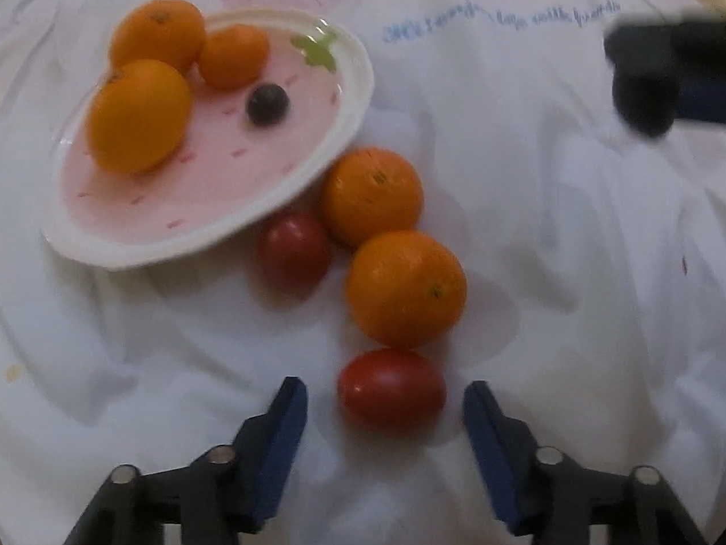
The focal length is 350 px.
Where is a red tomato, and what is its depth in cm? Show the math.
Position in the image: (389, 389)
Endpoints: (338, 386), (445, 394)
Apparent size = √((445 − 338)² + (394 − 386)²) = 107 px
Real size ≈ 3.7 cm
Distance from the camera = focal length × real size ÷ apparent size = 350 × 3.7 ÷ 107 = 12.1 cm
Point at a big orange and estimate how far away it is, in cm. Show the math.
Position in the image: (405, 283)
Endpoints: (346, 289), (466, 289)
Apparent size = 466 − 346 = 120 px
Real size ≈ 4.1 cm
Distance from the camera = focal length × real size ÷ apparent size = 350 × 4.1 ÷ 120 = 12.0 cm
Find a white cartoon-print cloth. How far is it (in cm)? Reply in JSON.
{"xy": [643, 288], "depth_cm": 13.7}
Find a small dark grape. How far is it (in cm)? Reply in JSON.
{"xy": [268, 102], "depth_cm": 15.5}
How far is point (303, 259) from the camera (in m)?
0.125
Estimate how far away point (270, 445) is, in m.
0.081
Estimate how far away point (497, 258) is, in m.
0.143
